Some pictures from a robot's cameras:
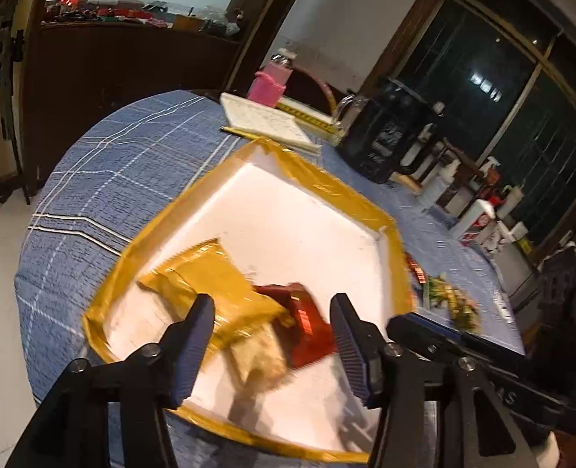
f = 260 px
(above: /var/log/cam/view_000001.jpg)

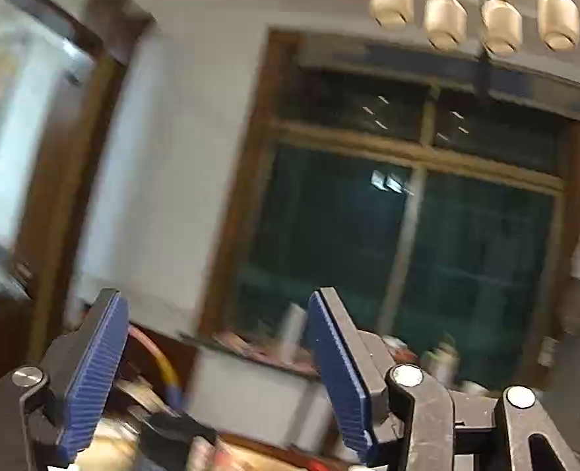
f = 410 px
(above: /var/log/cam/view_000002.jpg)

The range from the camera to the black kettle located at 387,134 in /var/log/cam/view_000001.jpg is 52.0 cm.
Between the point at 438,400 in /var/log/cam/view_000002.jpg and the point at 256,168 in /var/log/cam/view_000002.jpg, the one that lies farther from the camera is the point at 256,168 in /var/log/cam/view_000002.jpg.
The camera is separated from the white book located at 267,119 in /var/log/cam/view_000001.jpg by 52.2 cm.
